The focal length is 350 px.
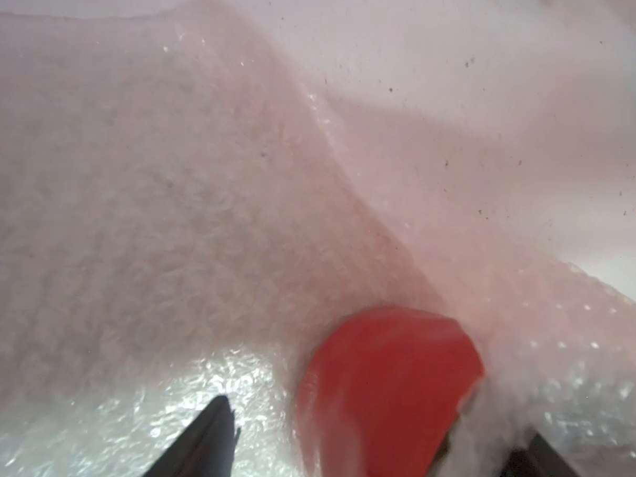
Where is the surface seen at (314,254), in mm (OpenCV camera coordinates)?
(-1, 6, 151)

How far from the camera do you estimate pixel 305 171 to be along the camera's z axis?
5.78 inches

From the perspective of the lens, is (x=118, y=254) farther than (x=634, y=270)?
No

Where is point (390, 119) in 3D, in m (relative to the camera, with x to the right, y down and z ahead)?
(0.035, -0.052, 0.159)

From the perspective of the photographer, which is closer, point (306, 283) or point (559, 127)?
point (306, 283)

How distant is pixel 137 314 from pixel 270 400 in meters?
0.059

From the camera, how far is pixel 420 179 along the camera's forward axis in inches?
6.54

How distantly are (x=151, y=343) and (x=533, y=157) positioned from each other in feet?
0.689

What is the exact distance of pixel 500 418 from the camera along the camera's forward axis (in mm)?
82

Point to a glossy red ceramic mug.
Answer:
(385, 387)

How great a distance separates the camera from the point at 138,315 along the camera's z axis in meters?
0.130

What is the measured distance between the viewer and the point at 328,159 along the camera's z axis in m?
0.150

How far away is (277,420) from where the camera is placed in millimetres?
149

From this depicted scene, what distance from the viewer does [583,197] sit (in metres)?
0.212

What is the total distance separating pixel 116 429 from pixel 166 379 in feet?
0.065

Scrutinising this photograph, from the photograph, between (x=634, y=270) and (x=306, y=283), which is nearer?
(x=306, y=283)

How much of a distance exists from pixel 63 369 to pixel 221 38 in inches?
4.67

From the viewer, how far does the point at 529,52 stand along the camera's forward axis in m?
0.193
